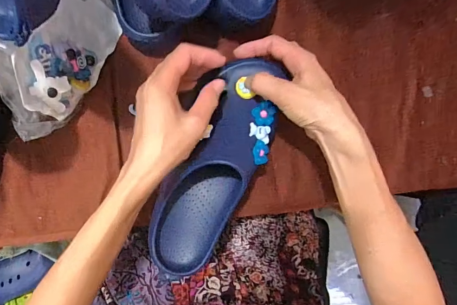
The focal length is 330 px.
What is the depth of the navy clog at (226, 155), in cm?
37.0
